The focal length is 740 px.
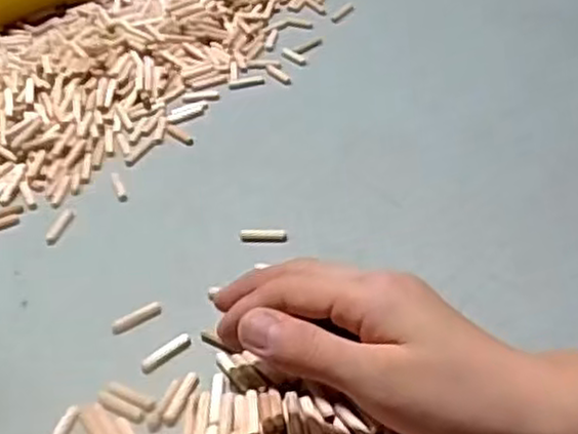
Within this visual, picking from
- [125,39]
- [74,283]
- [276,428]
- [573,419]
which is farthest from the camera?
[125,39]

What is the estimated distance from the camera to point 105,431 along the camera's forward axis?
14.71 inches

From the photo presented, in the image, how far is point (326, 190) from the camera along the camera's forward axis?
0.499 metres

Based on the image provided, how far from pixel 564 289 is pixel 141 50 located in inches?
16.16

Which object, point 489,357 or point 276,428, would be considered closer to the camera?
point 489,357

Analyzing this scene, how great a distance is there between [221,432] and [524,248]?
20.6 centimetres

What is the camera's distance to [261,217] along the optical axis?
0.492m

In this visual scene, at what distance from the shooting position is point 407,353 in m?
0.303

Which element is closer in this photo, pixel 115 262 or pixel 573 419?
pixel 573 419

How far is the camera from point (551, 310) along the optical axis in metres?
0.397

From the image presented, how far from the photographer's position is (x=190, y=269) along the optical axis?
0.463 m

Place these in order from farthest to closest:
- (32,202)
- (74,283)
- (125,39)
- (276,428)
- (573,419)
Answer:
(125,39)
(32,202)
(74,283)
(276,428)
(573,419)

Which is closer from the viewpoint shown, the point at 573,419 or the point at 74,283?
the point at 573,419

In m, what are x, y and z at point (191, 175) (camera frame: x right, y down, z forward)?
(-0.070, -0.030, 0.534)

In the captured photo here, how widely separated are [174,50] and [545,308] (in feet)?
1.300

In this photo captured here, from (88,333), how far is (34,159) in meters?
0.190

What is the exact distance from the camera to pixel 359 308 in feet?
1.054

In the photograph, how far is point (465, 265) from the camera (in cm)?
43.1

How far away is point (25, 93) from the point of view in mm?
603

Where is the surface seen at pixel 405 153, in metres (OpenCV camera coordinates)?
(0.082, -0.045, 0.513)

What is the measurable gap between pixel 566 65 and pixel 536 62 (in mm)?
26

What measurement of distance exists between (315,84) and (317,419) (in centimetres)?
32.1

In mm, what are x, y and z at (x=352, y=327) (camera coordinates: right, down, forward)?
(28, 48, 323)
